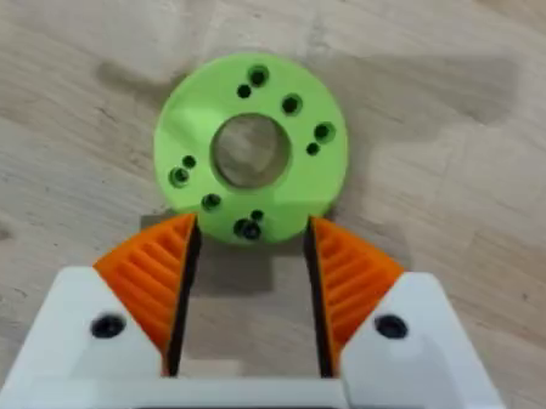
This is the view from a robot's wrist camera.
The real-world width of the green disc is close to 87 mm.
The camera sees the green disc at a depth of 195 mm.
